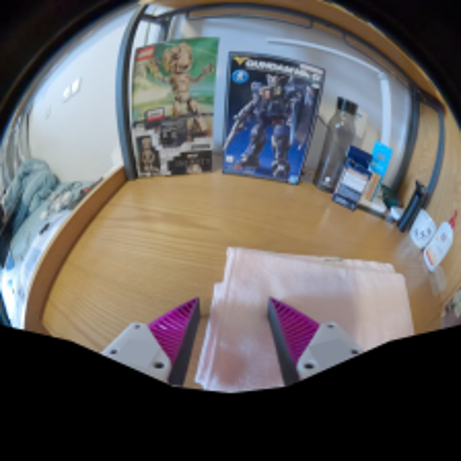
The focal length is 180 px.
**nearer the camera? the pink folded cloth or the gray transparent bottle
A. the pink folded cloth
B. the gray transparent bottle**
A

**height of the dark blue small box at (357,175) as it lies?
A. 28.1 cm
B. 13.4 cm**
B

